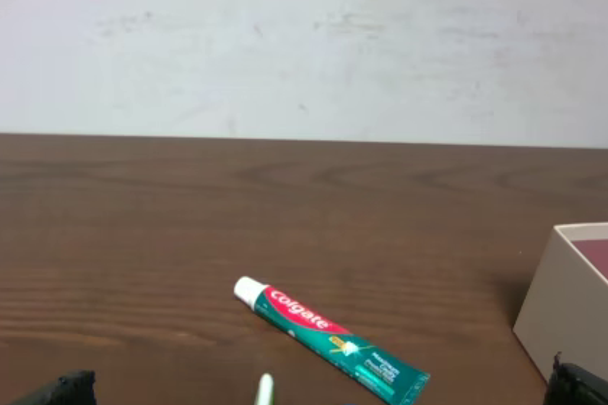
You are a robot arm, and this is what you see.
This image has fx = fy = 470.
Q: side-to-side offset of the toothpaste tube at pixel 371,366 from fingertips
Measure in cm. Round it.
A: right: 4 cm
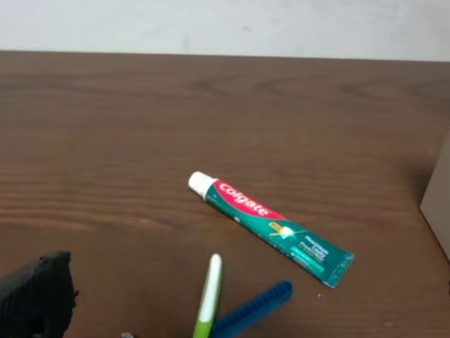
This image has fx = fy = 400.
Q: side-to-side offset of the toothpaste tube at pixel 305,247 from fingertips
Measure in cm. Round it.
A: right: 4 cm
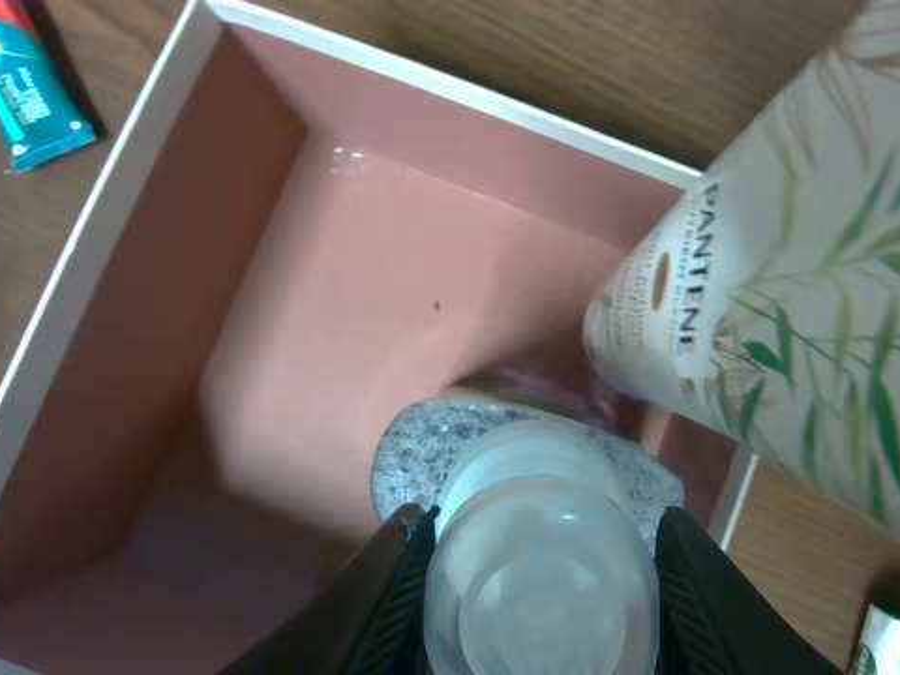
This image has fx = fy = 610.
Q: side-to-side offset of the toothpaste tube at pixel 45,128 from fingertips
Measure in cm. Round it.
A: left: 20 cm
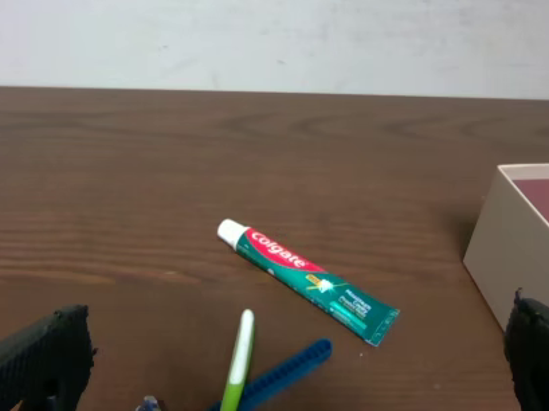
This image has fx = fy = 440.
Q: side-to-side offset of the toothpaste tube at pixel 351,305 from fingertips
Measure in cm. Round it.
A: right: 4 cm
